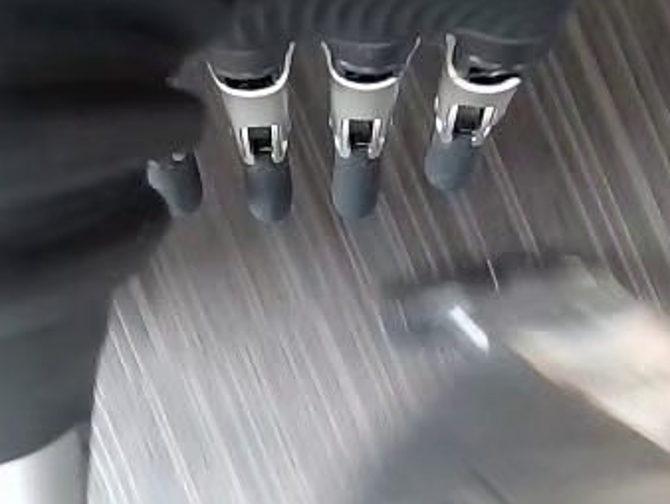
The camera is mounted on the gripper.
the point at (215, 356) or the point at (351, 26) nearer to camera
Tell me briefly.
The point at (351, 26) is closer to the camera.
the point at (288, 249) or the point at (28, 411) nearer to camera
Tell me briefly.
The point at (28, 411) is closer to the camera.
Tell me the distance between the camera and the point at (433, 258). Report lengths in centimeters. Tell me briefly.
Roughly 58.8 cm from the viewpoint.
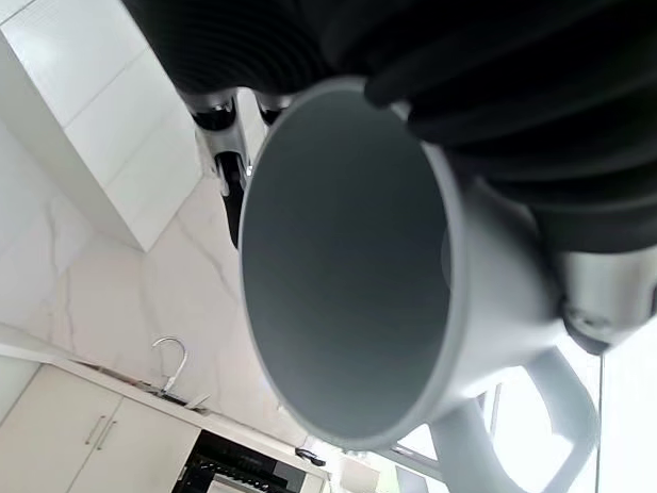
the point at (178, 71) or the point at (479, 240) nearer to camera
Tell me briefly.
The point at (479, 240) is closer to the camera.
the point at (38, 454) or the point at (497, 362) nearer to camera
Tell me briefly.
The point at (497, 362) is closer to the camera.
Tell me the distance between the camera and the point at (332, 104). Report lengths in centimeters. Tell me briefly.
Roughly 8.8 cm from the viewpoint.
